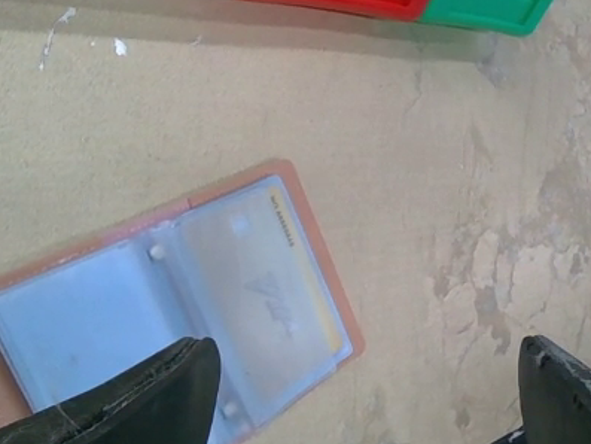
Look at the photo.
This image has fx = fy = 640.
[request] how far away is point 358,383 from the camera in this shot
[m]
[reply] About 0.325 meters
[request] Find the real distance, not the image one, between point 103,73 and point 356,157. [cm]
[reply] About 13.5 centimeters
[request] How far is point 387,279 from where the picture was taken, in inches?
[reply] About 13.7 inches
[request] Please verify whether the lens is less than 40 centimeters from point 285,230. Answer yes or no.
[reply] Yes
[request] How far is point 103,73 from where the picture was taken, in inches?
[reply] About 10.7 inches
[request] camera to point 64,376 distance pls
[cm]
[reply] About 23.3 centimeters
